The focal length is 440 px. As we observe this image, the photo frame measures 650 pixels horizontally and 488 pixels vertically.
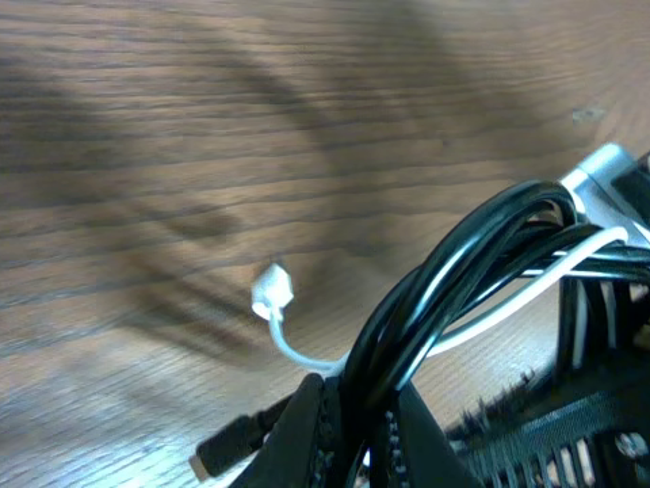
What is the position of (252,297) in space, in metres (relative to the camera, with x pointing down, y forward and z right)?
(0.024, 0.203, -0.033)

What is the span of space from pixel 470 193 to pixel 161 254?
212mm

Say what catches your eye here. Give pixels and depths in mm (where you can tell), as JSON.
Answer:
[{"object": "black plug", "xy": [228, 448]}, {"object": "small white plug", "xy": [272, 288], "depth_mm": 203}]

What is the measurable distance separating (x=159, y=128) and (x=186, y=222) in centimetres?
4.1

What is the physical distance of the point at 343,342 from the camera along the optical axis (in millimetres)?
228

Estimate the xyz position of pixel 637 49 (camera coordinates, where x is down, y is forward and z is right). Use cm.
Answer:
(-26.1, 55.4, 41.8)

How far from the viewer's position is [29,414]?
153 mm

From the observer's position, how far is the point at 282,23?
23.2cm

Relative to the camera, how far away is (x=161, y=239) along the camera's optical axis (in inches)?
7.27

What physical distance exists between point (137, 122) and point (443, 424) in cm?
23.2

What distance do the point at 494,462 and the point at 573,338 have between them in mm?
44

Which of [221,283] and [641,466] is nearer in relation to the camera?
[641,466]

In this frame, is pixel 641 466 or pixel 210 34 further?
pixel 210 34

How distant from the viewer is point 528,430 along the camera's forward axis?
119 millimetres

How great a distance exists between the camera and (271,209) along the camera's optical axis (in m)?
0.215

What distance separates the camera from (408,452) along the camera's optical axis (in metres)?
0.061

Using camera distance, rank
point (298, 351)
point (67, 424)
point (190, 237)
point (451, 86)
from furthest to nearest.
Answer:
1. point (451, 86)
2. point (298, 351)
3. point (190, 237)
4. point (67, 424)

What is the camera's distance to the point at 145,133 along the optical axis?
186 mm
